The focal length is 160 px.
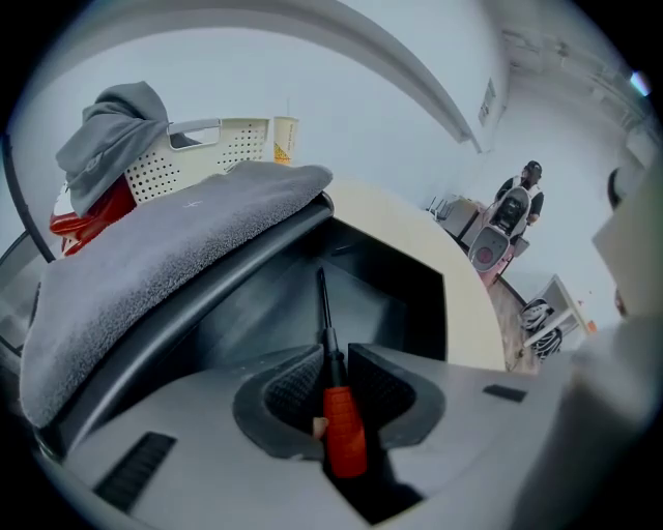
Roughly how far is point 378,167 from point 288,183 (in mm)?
1197

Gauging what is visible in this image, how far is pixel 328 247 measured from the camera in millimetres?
148

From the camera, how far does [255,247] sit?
0.235 ft

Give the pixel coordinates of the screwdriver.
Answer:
[342,425]

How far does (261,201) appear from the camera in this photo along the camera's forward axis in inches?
3.50

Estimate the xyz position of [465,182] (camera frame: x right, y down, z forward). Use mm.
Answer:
(2163, -1363, 1914)

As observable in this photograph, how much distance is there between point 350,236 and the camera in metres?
0.134

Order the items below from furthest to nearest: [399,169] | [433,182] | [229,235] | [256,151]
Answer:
[433,182] → [399,169] → [256,151] → [229,235]

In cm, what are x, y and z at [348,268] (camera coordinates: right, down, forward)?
(1.6, 0.3, 15.4)

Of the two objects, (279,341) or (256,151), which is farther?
(256,151)

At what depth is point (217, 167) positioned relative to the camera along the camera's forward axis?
0.180 m

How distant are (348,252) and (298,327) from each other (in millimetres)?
79

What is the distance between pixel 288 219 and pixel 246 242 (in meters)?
0.032

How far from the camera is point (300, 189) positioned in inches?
4.17

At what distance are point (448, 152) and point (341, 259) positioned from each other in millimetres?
2084

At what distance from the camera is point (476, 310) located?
0.167 metres

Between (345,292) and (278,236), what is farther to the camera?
(345,292)

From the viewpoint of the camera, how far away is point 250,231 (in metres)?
0.072
